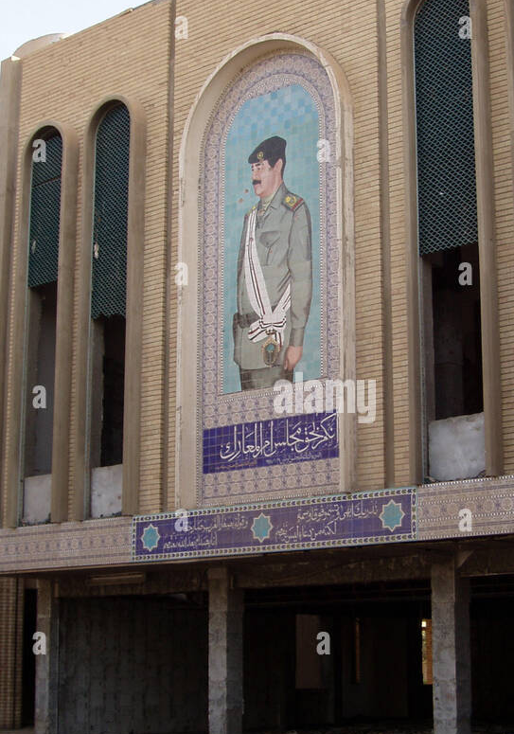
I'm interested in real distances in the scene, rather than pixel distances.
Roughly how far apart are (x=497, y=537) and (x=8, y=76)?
42.3 feet

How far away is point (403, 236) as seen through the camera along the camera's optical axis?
625 inches

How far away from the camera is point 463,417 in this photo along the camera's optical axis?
15.1 metres

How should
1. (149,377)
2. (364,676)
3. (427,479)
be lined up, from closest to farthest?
(427,479), (149,377), (364,676)

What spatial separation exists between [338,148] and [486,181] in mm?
2582

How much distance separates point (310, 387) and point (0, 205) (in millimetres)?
7877

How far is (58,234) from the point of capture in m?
20.4

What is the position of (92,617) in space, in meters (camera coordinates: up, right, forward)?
(-4.53, -2.98, 21.48)

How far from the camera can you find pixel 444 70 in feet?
52.8

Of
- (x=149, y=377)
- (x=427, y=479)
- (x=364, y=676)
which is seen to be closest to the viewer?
(x=427, y=479)

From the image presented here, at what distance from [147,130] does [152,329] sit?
336 centimetres

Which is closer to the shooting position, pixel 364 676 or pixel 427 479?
pixel 427 479

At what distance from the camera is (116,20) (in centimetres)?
2058

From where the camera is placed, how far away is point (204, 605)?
73.8 ft

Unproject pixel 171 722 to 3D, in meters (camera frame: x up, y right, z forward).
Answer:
(-6.84, -1.65, 22.70)

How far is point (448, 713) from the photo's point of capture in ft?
49.8

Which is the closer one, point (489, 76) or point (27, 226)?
point (489, 76)

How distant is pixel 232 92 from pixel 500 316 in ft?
21.0

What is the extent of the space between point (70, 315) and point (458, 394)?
22.8 ft

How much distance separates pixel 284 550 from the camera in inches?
633

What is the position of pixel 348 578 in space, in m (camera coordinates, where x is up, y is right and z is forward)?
(-3.04, 1.32, 16.97)

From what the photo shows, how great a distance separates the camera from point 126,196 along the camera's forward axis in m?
19.5

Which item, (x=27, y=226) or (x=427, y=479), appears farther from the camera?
(x=27, y=226)
